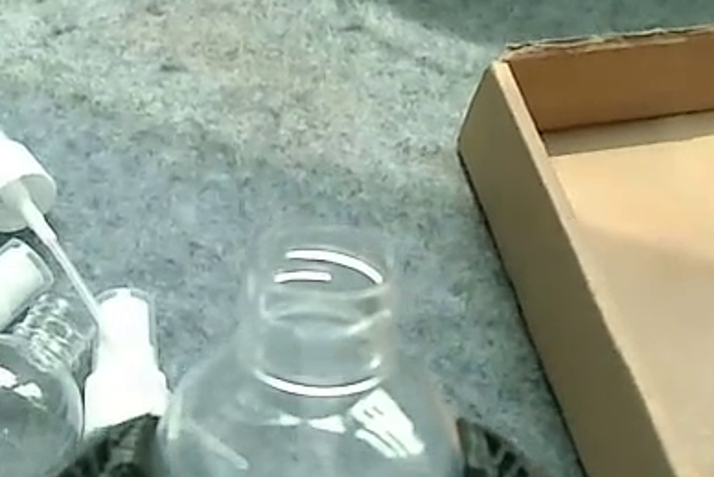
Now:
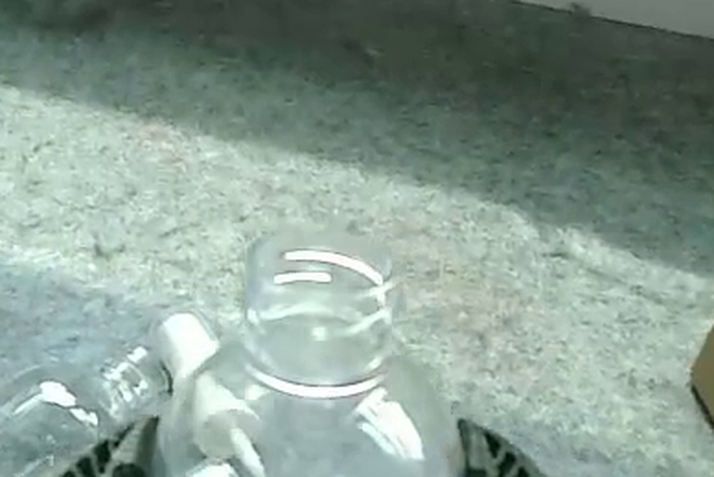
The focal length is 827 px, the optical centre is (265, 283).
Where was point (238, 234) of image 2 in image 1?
[36, 17]
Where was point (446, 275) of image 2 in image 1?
[245, 54]
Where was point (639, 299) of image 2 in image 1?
[423, 70]
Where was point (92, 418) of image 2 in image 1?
out of view
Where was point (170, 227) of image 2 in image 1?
out of view
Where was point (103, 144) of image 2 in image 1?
out of view
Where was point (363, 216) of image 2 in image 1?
out of view
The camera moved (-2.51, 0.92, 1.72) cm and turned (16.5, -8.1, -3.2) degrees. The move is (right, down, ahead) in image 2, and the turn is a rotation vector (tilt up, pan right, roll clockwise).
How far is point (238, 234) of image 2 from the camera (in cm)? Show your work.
Match in image 1: (36, 17)
Lens distortion: small
Without the rotation = (36, 17) rotated by (-16.5, 8.1, 3.2) degrees = (174, 259)
Parallax in x = 174 − 238 = -64 px
Pixels from centre = 174 − 265 = -91 px
Depth = (focal length × move right − pixels from centre × move ahead) ÷ parallax = (827 × (-2.51) − (-91) × 1.72) ÷ (-64) = (-2075.77 − (-156.52)) ÷ (-64) = -1919.25 ÷ (-64) = 30.0 cm
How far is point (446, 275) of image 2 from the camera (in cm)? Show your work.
Match in image 1: (245, 54)
Lens distortion: small
Without the rotation = (245, 54) rotated by (-16.5, 8.1, 3.2) degrees = (368, 300)
Parallax in x = 368 − 446 = -78 px
Pixels from centre = 368 − 265 = 103 px
Depth = (focal length × move right − pixels from centre × move ahead) ÷ parallax = (827 × (-2.51) − 103 × 1.72) ÷ (-78) = (-2075.77 − 177.16) ÷ (-78) = -2252.93 ÷ (-78) = 28.9 cm
